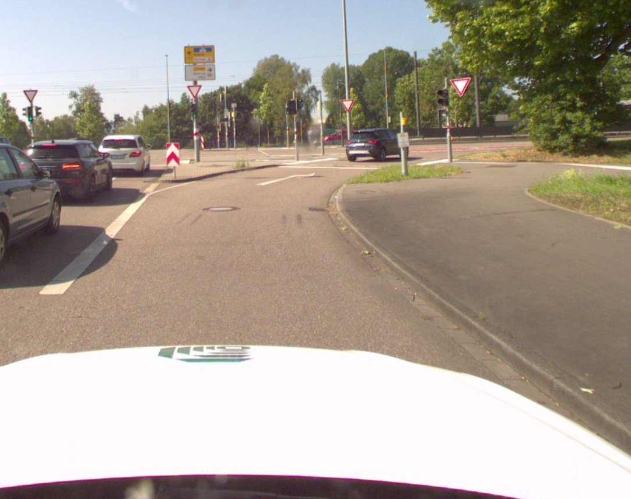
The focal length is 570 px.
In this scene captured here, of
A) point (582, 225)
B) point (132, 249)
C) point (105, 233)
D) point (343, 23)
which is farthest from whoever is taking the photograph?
point (343, 23)

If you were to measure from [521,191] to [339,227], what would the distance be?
15.3ft

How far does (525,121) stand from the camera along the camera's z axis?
93.0 feet

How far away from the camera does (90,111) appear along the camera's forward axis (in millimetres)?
67228

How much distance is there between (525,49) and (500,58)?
204 cm

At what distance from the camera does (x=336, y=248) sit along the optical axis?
7.71 m

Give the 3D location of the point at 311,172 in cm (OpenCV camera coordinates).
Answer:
(-25, -283, 2150)

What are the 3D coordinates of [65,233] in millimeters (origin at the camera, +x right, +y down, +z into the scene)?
(-3972, -183, 8531)

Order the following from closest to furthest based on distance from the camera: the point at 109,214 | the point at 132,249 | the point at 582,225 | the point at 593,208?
the point at 132,249
the point at 582,225
the point at 593,208
the point at 109,214

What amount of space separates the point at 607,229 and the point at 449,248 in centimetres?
212

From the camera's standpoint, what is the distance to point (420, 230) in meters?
8.18

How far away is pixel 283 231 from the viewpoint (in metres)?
8.91

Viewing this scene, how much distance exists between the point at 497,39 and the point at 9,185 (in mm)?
24062

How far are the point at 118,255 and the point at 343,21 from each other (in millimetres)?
28532

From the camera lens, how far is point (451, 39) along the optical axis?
90.9 feet

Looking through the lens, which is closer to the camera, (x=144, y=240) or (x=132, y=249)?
(x=132, y=249)

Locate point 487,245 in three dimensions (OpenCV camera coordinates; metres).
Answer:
(1.86, -0.09, 7.10)

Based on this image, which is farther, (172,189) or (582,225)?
(172,189)

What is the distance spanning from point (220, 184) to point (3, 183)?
10.9 meters

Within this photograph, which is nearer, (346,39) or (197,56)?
(197,56)

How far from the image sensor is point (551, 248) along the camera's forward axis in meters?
6.85

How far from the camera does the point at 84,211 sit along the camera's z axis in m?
11.1

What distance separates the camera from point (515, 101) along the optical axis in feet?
94.1
